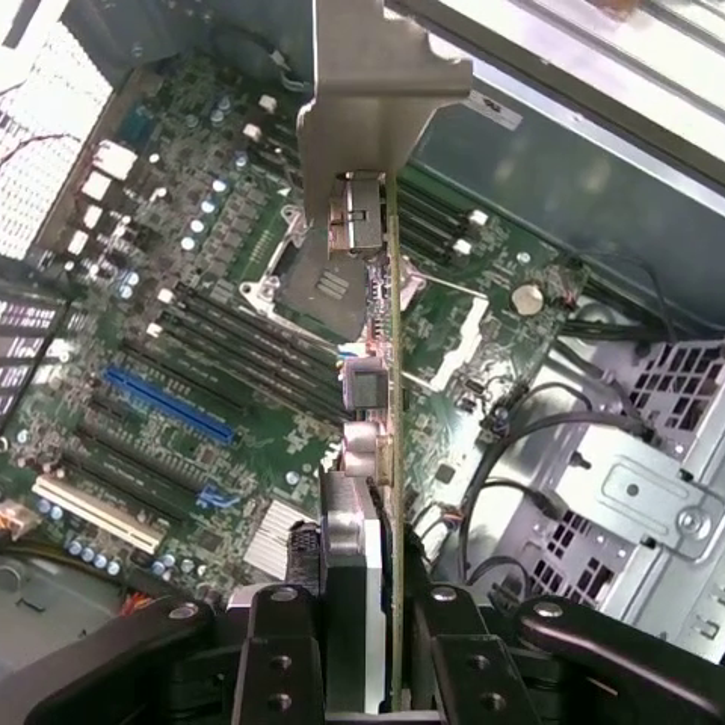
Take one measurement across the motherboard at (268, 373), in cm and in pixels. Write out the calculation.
Real span ≈ 28.6 cm
Edge pixels: (56, 254), (454, 477)
Span in the image = √((454 - 56)² + (477 - 254)²) = 456 px
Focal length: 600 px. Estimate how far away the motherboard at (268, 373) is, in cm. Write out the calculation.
Depth = focal length · real span / span in the image = 600 · 28.6 / 456 = 37.6 cm
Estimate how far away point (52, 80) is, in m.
0.282
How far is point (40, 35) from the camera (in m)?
0.243
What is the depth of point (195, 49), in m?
0.374
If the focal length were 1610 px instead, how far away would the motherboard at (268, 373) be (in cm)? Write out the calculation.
Depth = focal length · real span / span in the image = 1610 · 28.6 / 456 = 101.0 cm
